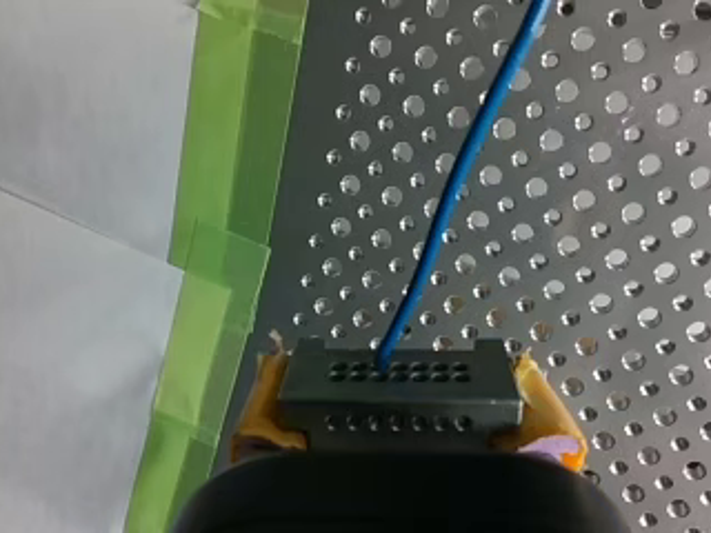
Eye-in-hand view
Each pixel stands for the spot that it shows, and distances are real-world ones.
**Question:** I'd like to know the distance between the spot at (381, 167) and the spot at (634, 360). Answer in a sentence.
**Answer:** The vector from the spot at (381, 167) to the spot at (634, 360) has a length of 14.0 cm.

**Question:** Estimate the true distance between the spot at (643, 198) and the spot at (178, 320). Answer in a sentence.
**Answer:** The vector from the spot at (643, 198) to the spot at (178, 320) has a length of 22.8 cm.

**Question:** Which is the far one, the spot at (634, 360) or the spot at (121, 232)? Answer in a sentence.
**Answer:** Of the spot at (634, 360) and the spot at (121, 232), the one farther from the camera is the spot at (121, 232).

